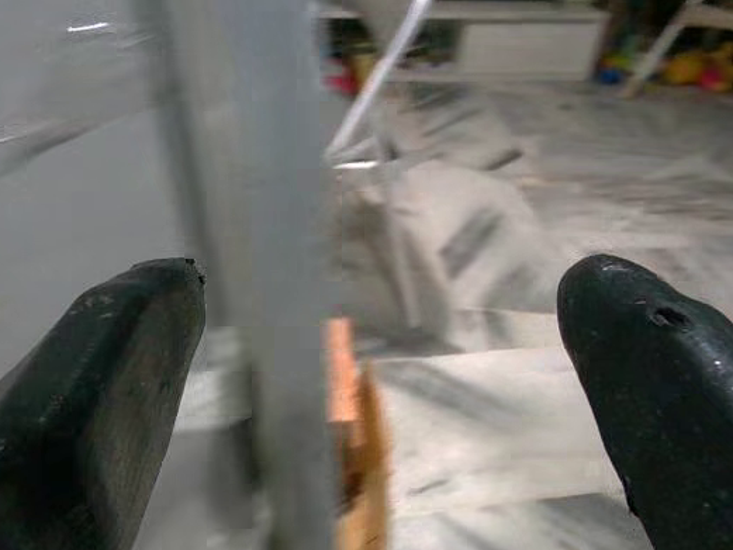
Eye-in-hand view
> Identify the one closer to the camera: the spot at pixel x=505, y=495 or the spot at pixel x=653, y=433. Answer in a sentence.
Of the spot at pixel x=505, y=495 and the spot at pixel x=653, y=433, the camera is closer to the spot at pixel x=653, y=433.
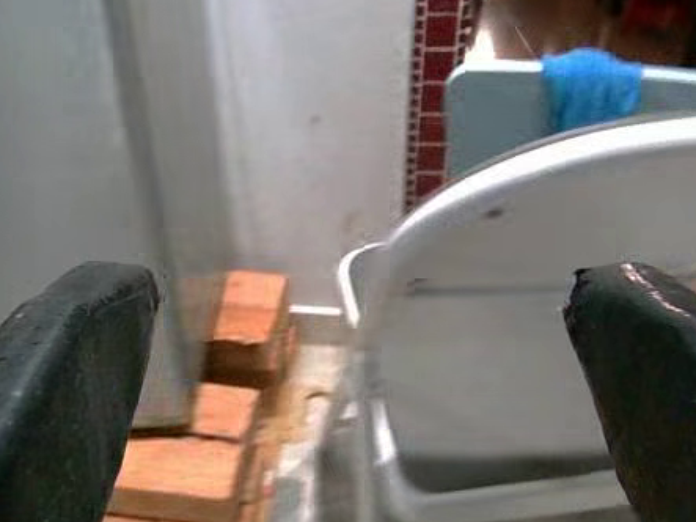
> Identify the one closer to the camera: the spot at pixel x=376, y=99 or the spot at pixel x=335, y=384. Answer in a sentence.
Of the spot at pixel x=376, y=99 and the spot at pixel x=335, y=384, the camera is closer to the spot at pixel x=376, y=99.
